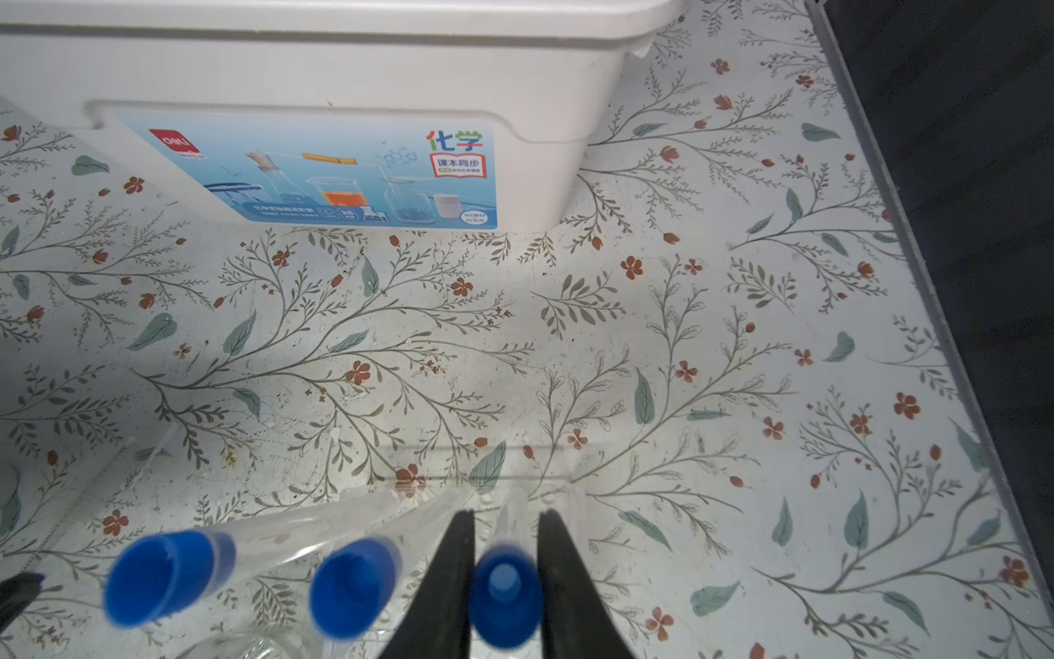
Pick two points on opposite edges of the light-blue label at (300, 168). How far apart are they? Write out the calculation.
Actual size: about 17.9 cm
Opposite edges: (178, 165), (494, 175)
Size in pixels = sqrt((494 - 178)^2 + (175 - 165)^2) = 316 px
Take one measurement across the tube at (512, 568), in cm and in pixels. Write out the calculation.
Actual size: about 1.2 cm
Opposite edges: (476, 568), (536, 568)
Size in pixels = 536 - 476 = 60 px
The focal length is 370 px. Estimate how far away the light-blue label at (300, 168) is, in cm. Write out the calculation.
Distance from the camera = focal length * actual size / size in pixels = 370 * 17.9 / 316 = 21.0 cm
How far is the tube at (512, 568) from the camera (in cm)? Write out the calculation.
Distance from the camera = focal length * actual size / size in pixels = 370 * 1.2 / 60 = 7.4 cm
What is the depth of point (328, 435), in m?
0.241
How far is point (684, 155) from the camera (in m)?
0.305
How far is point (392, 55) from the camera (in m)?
0.137
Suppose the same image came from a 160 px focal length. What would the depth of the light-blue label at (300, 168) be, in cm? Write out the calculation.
Distance from the camera = focal length * actual size / size in pixels = 160 * 17.9 / 316 = 9.1 cm
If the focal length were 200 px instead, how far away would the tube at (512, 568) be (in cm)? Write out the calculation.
Distance from the camera = focal length * actual size / size in pixels = 200 * 1.2 / 60 = 4.0 cm
